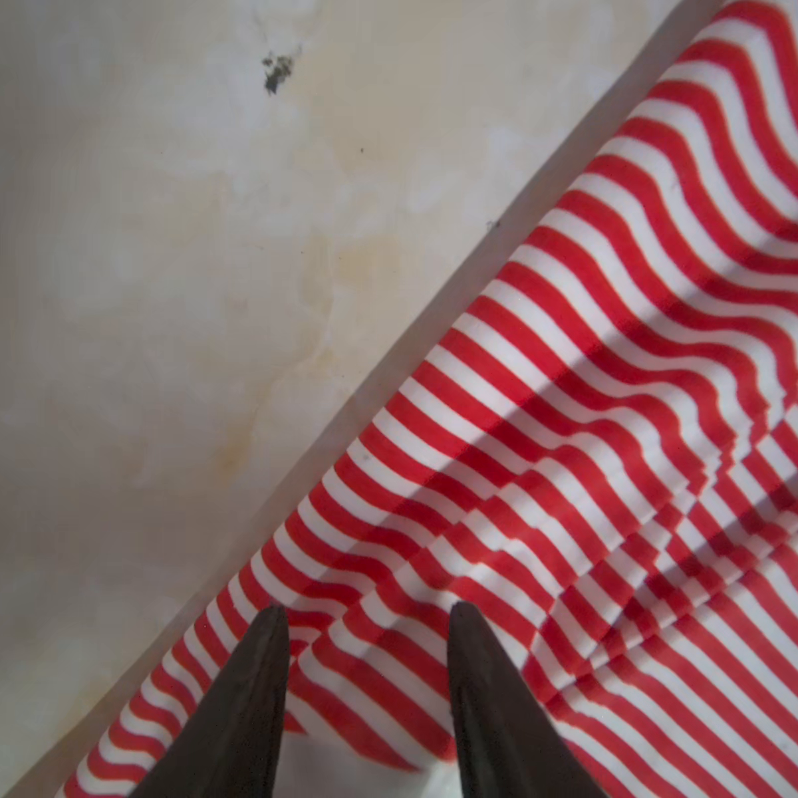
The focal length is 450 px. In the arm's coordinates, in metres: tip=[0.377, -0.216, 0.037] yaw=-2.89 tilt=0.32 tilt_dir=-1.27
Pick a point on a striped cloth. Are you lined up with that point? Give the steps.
Striped cloth: pixel (677, 458)
Spot straight below the gripper: (357, 609)
Offset right in the picture ≈ 0.068 m
Offset up in the picture ≈ 0.036 m
Picture right, in the arm's axes = (cos(yaw), sin(yaw)) = (cos(-2.89), sin(-2.89)) = (-0.969, -0.249)
Picture up, in the arm's axes = (-sin(yaw), cos(yaw)) = (0.249, -0.969)
Move = offset right × picture right + offset up × picture up = 0.068 × (-0.969, -0.249) + 0.036 × (0.249, -0.969) = (-0.057, -0.052) m
New position = tip + move = (0.377, -0.216) + (-0.057, -0.052) = (0.320, -0.268) m
Distance to move = √((-0.057)² + (-0.052)²) = 0.077 m
Lined up (within 0.02 m)? 0.077 ≥ 0.02, so no
